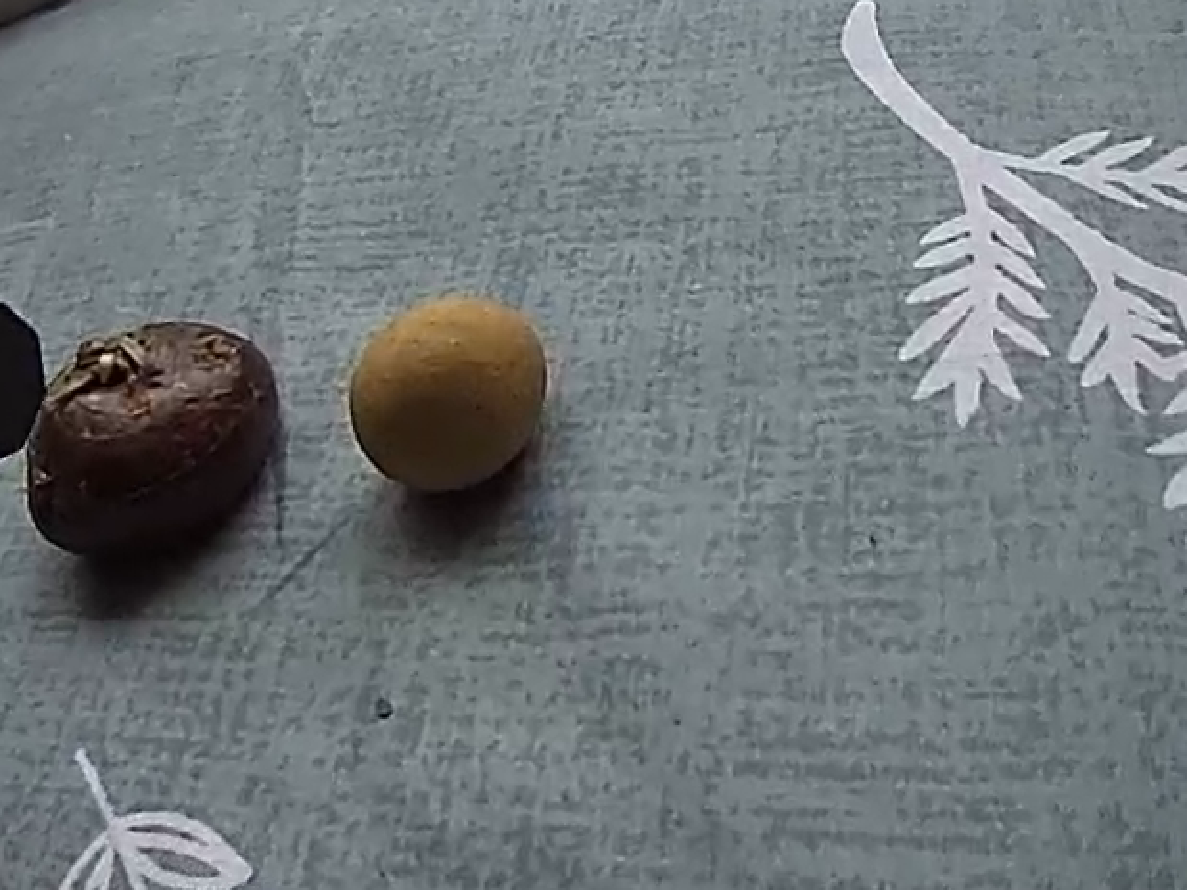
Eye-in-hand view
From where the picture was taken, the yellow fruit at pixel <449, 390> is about 14.8cm away.
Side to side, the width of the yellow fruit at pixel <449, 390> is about 2.8cm.
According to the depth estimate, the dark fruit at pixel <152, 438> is 15.1cm from the camera.
